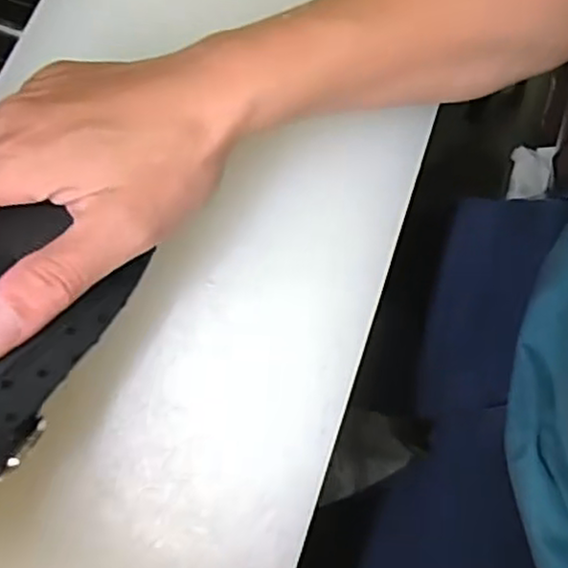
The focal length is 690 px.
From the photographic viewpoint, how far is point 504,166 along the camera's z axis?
0.869 metres

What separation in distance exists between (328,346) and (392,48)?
150 mm

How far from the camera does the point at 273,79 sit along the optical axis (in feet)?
0.963

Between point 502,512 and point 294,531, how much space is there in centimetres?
21.7

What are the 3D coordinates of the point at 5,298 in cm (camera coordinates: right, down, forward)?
(-9.9, 0.3, 25.8)

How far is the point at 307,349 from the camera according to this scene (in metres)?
0.357

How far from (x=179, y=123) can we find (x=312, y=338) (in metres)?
0.131

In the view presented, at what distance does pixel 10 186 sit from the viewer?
0.284 meters

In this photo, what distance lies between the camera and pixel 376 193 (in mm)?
364

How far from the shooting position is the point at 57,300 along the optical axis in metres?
0.264

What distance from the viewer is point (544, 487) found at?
0.438m

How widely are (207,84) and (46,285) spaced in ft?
0.339

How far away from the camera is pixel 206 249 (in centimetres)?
36.0

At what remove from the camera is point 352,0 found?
0.307 meters

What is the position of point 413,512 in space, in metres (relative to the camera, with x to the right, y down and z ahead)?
(0.093, 0.156, 0.521)

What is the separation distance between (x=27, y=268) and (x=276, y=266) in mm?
135

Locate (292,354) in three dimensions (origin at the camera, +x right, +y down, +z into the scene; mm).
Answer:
(5, 32, 357)
